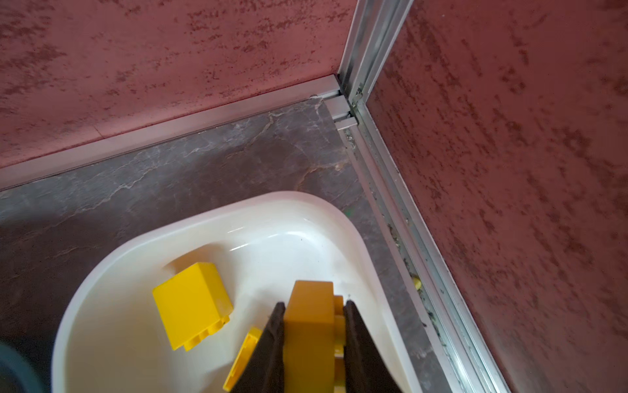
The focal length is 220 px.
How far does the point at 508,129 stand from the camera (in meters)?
0.150

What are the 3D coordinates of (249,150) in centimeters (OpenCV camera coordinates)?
(-5.8, -3.6, 21.1)

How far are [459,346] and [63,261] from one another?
355mm

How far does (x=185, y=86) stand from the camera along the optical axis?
0.676 feet

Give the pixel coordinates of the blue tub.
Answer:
[13, 367]

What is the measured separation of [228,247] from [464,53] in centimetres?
22.4

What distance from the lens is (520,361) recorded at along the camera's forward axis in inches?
7.88

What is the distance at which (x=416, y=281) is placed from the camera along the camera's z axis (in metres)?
0.218

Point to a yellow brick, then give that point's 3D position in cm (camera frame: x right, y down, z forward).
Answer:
(307, 327), at (-0.1, 4.2, 7.3)

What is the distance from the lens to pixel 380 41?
0.219 metres

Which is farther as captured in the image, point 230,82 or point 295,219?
point 230,82

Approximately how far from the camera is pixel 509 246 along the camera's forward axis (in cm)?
17.6

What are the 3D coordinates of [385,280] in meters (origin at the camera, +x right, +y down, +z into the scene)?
(0.064, 0.072, 0.189)

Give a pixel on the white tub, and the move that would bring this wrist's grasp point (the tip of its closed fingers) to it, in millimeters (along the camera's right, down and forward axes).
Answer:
(258, 221), offset (-35, -30, 63)

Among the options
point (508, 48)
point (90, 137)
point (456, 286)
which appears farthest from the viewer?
point (456, 286)

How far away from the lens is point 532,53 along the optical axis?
127 mm

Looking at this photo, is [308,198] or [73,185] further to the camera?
[73,185]

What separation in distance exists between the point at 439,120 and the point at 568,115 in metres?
0.085

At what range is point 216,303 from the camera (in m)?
0.146

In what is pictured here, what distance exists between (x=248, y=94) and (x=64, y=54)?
5.52 inches

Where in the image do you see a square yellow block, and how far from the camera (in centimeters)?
(190,303), 14.1 centimeters
